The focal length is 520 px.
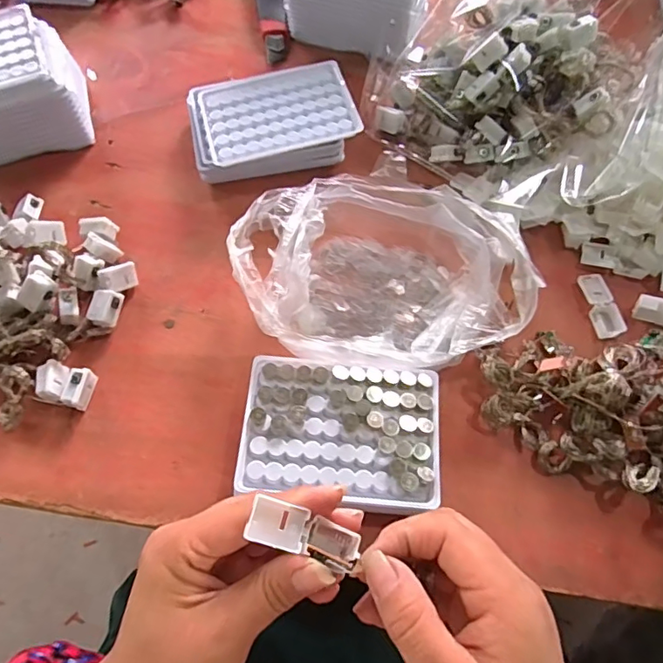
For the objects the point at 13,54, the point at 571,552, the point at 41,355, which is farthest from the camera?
the point at 13,54

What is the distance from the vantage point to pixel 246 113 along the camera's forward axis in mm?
458

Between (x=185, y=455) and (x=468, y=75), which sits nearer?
(x=185, y=455)

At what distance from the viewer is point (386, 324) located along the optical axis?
406 millimetres

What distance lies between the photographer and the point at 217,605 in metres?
0.225

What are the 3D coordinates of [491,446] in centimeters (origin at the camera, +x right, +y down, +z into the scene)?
(11.5, 8.2, 37.2)

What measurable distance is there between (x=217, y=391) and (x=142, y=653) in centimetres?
18.8

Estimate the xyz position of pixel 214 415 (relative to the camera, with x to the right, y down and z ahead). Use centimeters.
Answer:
(-8.6, 6.1, 37.6)

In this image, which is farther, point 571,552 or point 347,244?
point 347,244

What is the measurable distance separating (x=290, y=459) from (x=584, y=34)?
16.73 inches

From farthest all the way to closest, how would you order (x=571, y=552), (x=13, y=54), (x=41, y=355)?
1. (x=13, y=54)
2. (x=41, y=355)
3. (x=571, y=552)

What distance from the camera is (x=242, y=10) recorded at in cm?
56.8

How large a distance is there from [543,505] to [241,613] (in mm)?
224

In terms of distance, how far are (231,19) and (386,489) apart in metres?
0.517

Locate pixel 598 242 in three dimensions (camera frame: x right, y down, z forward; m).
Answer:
(0.228, -0.076, 0.446)

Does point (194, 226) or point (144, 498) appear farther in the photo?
point (194, 226)

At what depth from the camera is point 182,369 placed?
0.390m

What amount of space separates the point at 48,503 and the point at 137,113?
364 mm

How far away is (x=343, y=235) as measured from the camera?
1.448 feet

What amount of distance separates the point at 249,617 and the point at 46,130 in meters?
0.439

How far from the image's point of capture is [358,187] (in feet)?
1.346

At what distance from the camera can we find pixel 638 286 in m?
0.437

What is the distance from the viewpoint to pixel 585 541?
1.117 ft
